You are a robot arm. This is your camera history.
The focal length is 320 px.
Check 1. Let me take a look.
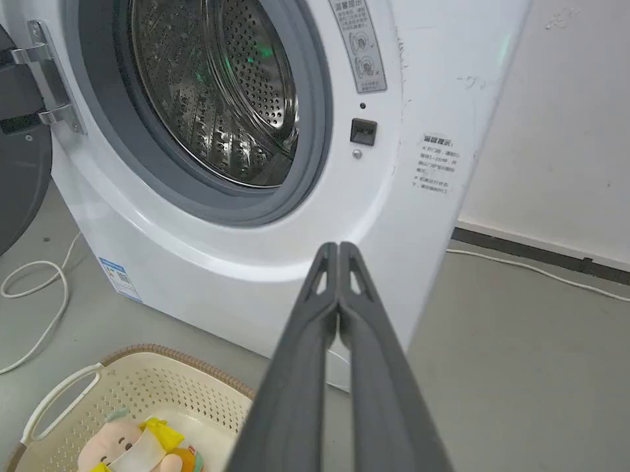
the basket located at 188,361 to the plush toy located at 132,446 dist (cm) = 11.5
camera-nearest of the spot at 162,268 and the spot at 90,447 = spot at 90,447
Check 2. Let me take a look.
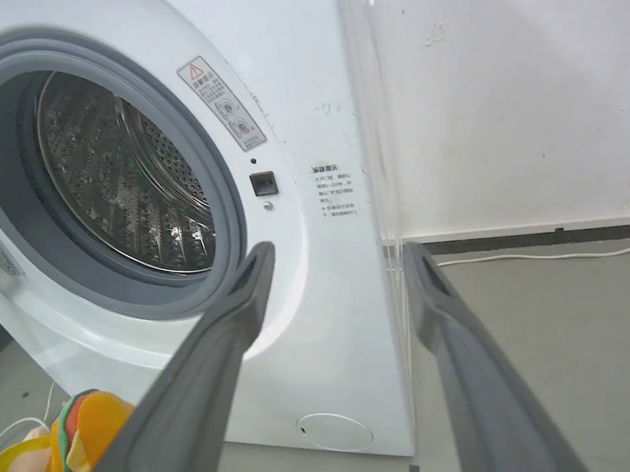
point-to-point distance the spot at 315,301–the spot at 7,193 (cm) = 40.5
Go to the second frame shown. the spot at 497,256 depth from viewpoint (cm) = 81.1
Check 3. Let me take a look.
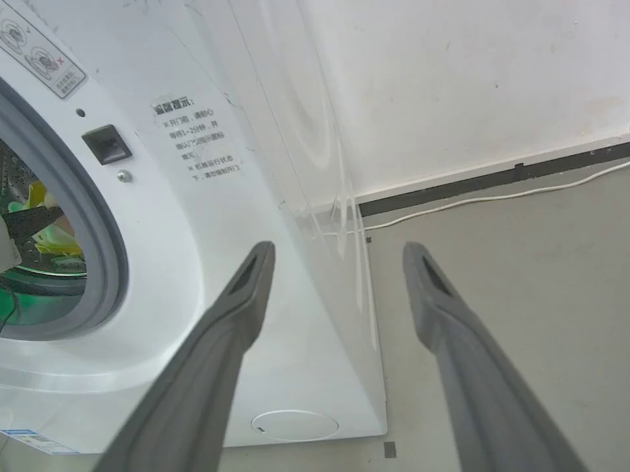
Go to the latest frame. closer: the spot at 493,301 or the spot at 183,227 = spot at 183,227
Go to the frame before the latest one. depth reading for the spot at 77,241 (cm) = 48.1
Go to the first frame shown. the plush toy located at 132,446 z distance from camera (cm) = 40.3
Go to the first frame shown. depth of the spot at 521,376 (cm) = 60.0
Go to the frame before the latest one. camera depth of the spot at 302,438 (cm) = 51.1
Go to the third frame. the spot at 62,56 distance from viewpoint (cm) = 17.1
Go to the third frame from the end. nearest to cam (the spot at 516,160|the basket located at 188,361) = basket located at 188,361
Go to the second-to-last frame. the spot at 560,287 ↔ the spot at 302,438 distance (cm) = 63.1
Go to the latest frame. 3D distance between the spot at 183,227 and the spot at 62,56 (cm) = 12.0
